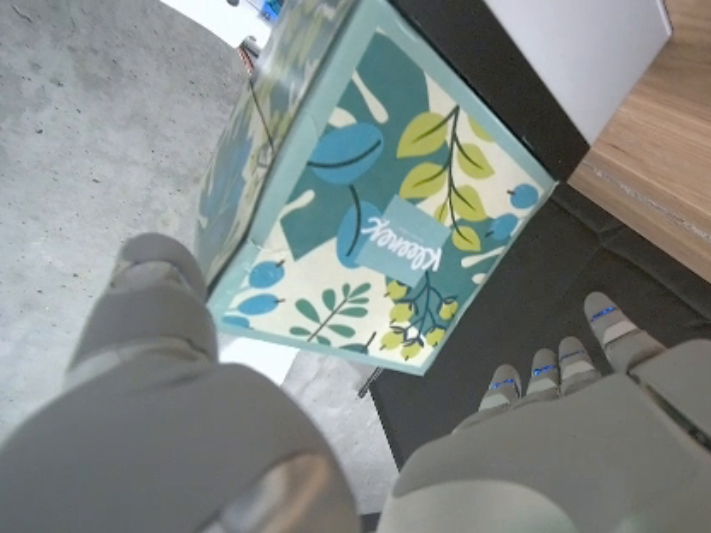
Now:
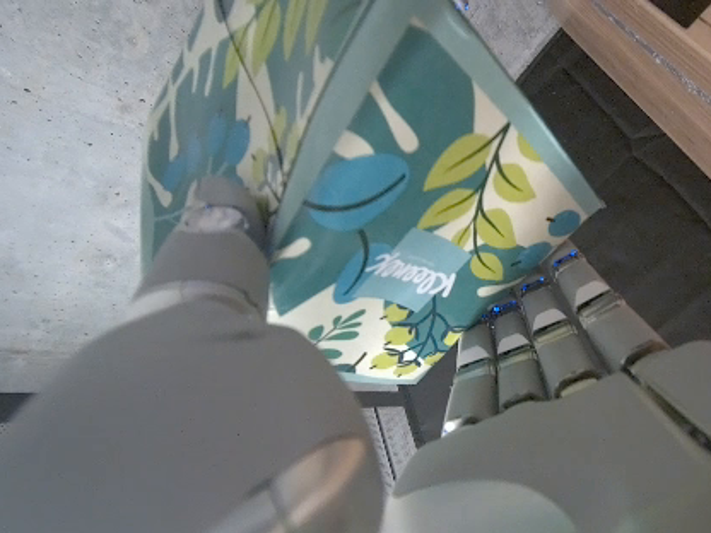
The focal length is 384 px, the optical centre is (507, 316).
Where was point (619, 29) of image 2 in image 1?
hidden
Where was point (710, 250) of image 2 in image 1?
[685, 319]
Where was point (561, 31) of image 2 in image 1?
hidden
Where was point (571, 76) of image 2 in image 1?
hidden
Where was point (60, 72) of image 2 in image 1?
[105, 257]
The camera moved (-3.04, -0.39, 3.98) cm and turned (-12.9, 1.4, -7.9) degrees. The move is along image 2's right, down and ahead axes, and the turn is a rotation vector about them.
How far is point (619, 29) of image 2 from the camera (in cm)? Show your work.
Match in image 1: hidden, so can't triangulate
Estimated depth ≈ 53.2 cm
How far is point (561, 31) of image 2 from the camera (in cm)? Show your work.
Match in image 1: hidden, so can't triangulate
Estimated depth ≈ 89.3 cm
